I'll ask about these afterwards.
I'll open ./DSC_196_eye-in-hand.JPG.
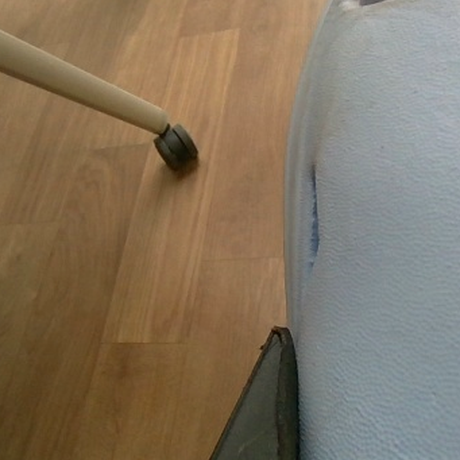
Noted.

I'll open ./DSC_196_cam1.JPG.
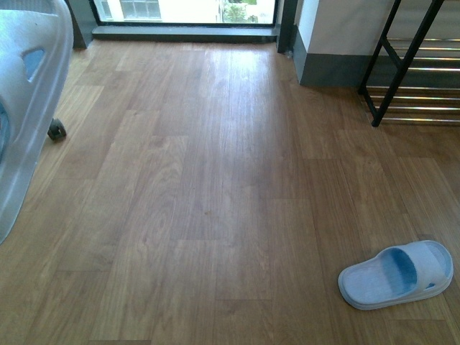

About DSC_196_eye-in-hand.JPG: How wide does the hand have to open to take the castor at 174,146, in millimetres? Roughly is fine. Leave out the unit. 45
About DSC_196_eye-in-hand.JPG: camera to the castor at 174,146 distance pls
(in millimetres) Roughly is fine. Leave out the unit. 693
